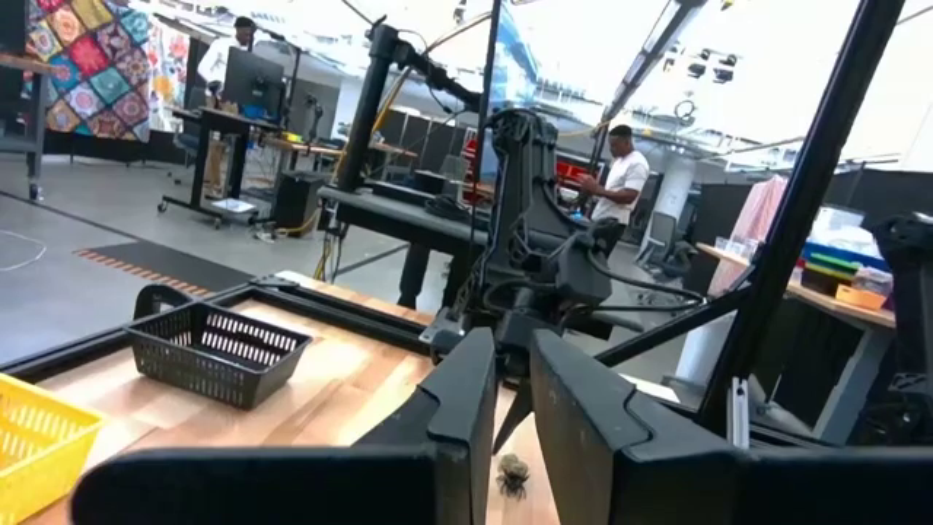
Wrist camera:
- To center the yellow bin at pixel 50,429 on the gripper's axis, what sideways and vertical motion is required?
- 12.4 inches to the left, then 6.7 inches down
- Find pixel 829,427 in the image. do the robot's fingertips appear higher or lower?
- higher
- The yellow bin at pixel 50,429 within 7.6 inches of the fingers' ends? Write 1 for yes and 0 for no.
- 0
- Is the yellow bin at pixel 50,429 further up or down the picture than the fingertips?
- down
